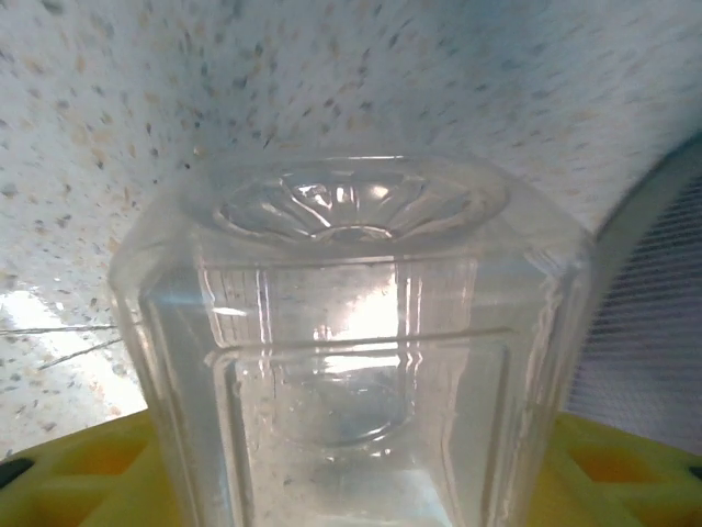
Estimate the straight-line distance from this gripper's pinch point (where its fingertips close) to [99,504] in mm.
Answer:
51

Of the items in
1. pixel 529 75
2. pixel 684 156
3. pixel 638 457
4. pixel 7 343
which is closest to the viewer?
pixel 638 457

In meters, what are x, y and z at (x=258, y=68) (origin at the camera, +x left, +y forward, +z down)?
(0.025, 0.115, -0.053)

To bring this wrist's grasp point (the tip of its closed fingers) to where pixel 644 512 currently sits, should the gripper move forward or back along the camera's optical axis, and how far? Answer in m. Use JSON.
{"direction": "back", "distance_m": 0.037}

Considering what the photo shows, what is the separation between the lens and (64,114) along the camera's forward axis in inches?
4.15

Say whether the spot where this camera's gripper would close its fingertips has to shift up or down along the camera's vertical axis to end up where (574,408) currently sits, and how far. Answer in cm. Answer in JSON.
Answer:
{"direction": "down", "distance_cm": 2.2}

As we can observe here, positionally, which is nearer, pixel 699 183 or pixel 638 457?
pixel 638 457

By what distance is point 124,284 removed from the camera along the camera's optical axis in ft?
0.396

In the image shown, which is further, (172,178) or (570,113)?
(570,113)

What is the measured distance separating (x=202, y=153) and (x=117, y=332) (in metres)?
0.059

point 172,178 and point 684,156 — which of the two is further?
point 684,156

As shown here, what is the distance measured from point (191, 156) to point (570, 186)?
0.133m

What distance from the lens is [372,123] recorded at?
129mm

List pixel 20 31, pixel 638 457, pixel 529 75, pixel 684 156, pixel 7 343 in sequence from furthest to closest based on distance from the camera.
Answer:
1. pixel 684 156
2. pixel 529 75
3. pixel 7 343
4. pixel 20 31
5. pixel 638 457

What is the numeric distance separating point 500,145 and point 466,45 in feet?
0.112

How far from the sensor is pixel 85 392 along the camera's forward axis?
13.0 centimetres

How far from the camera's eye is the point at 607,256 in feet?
0.540

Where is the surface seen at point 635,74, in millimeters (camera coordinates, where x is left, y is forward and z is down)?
(-102, 151, -68)

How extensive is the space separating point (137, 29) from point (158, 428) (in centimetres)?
9.4

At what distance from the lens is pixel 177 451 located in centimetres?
6.8

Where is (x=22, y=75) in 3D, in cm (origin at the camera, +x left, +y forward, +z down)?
(7.8, 10.1, -4.5)

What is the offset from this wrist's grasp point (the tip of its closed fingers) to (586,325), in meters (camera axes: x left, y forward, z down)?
(-0.088, 0.068, -0.010)

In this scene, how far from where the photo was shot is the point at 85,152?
0.359ft

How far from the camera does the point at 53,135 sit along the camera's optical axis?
0.349ft

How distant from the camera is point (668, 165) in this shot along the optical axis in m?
0.165

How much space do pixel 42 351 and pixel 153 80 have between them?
83mm

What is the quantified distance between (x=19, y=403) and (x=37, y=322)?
0.090ft
